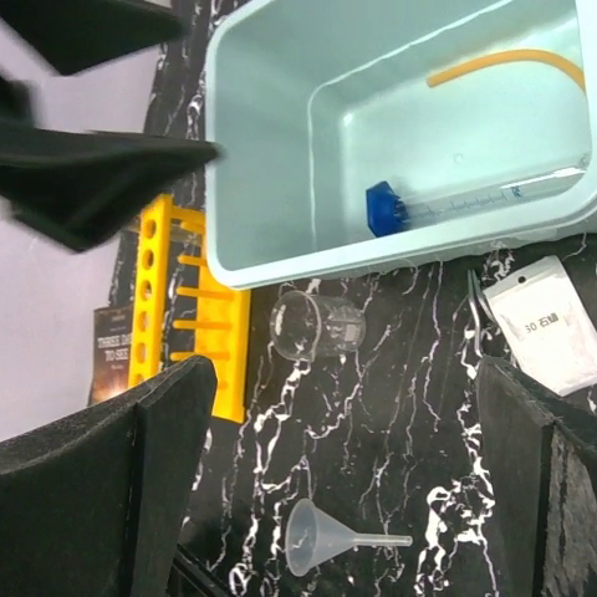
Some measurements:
| end effector lateral offset to the small white tag at pixel (535,304) | Right by 0.129 m |
| hand lateral shift for the tan rubber tube | Right by 0.143 m |
| the teal bin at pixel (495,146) distance from fingertips | 0.331 m |
| end effector advance needed to reach the tan rubber tube | 0.320 m |
| lateral correction for the blue cap | Right |
| forward TCP travel left to the blue cap | 0.257 m |
| the small white tag at pixel (535,304) ahead of fingertips along the tool axis | 0.166 m |
